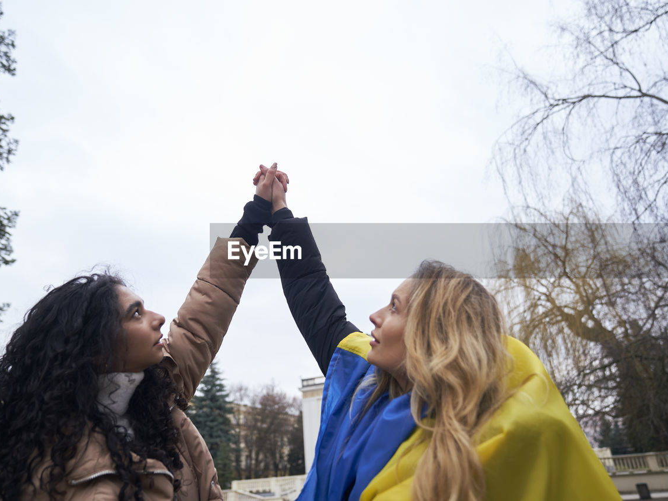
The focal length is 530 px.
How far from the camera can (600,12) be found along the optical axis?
5760 mm

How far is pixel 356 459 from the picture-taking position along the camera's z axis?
4.70 ft

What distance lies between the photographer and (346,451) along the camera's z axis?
1.46 meters

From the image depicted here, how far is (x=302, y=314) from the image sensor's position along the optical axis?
210 cm

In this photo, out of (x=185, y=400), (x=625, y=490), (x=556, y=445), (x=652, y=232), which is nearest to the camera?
(x=556, y=445)

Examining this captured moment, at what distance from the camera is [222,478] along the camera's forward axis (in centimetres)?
2315

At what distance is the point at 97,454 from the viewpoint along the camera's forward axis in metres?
1.36

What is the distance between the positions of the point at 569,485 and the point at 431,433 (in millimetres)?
312

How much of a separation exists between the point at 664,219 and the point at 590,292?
11.2 feet

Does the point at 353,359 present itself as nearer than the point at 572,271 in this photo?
Yes

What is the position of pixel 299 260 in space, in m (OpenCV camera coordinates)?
(-0.14, 0.04, 2.15)

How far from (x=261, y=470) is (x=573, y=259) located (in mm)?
32813

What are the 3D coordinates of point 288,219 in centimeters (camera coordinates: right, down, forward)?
(-19, -13, 217)

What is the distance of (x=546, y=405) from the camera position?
3.94ft

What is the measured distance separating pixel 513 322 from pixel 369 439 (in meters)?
8.63

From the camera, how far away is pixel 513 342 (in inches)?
56.3

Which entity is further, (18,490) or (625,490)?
(625,490)

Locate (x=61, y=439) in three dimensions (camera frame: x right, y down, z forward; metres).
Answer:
(-0.71, 0.49, 1.36)

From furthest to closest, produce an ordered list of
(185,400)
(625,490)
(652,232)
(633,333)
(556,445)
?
1. (625,490)
2. (633,333)
3. (652,232)
4. (185,400)
5. (556,445)

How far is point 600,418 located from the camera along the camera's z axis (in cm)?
961

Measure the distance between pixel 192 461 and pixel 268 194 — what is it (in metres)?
1.11

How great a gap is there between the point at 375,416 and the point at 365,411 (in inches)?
2.4
